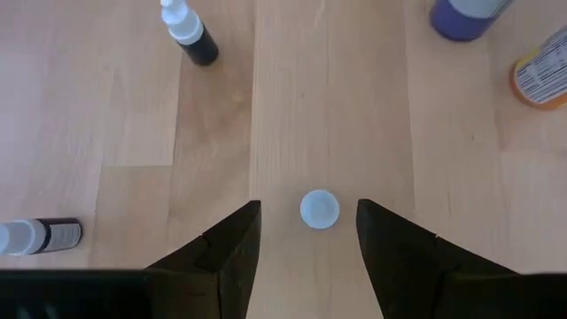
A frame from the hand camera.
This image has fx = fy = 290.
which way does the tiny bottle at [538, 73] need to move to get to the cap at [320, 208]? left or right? left
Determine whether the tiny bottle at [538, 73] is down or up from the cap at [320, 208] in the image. up
